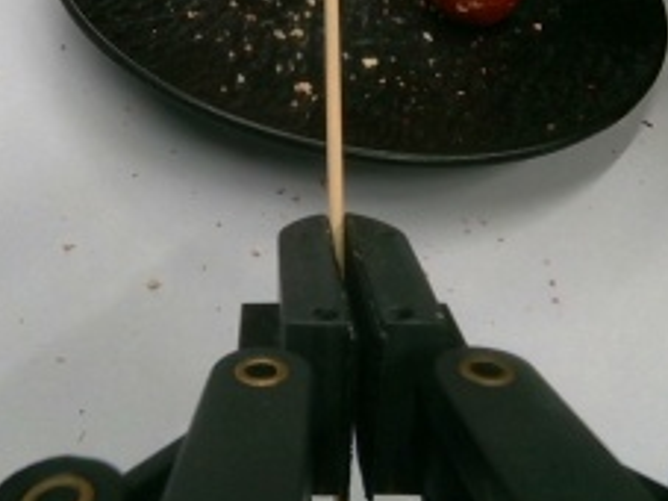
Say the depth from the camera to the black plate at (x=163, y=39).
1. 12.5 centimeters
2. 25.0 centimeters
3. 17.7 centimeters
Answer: 3
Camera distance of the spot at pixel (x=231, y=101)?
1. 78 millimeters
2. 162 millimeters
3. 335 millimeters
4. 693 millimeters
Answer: 2
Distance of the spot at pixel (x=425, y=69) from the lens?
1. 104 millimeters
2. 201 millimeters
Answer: 2
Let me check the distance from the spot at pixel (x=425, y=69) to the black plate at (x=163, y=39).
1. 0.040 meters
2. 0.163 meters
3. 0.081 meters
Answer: 3
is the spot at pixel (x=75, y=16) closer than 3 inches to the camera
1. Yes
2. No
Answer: 2
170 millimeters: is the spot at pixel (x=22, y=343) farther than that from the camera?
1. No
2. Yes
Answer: 1
